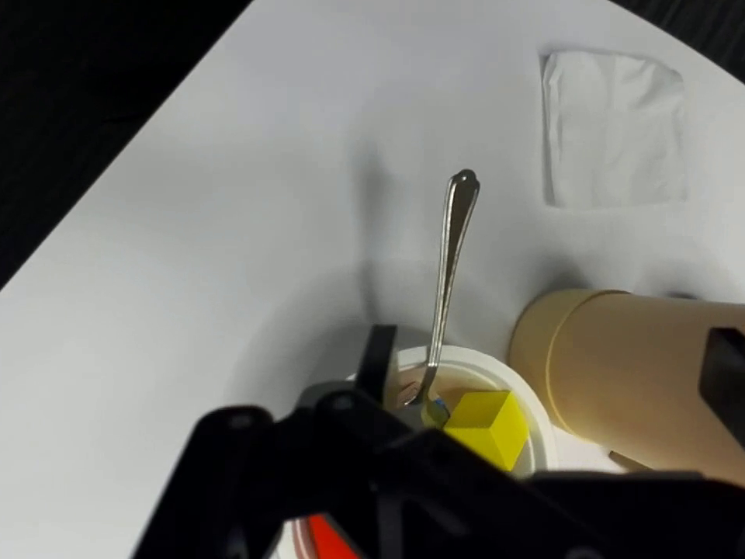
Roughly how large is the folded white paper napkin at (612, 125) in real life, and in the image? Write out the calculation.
Real span ~ 10.5 cm
Opposite edges: (611, 51), (615, 208)
Apparent span = sqrt((615 - 611)**2 + (208 - 51)**2) = 157 px
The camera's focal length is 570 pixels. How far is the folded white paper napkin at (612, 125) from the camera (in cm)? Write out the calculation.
Distance from the camera = focal length * real span / apparent span = 570 * 10.5 / 157 = 38.1 cm
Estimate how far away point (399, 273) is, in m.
0.341
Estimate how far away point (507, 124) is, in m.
0.365
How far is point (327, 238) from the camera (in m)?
0.324
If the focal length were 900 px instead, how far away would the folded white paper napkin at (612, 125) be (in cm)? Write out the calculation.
Distance from the camera = focal length * real span / apparent span = 900 * 10.5 / 157 = 60.2 cm
